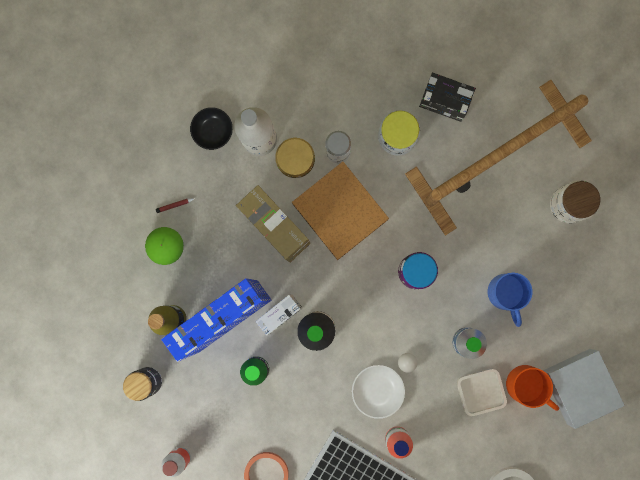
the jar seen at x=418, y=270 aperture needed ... 8 cm.
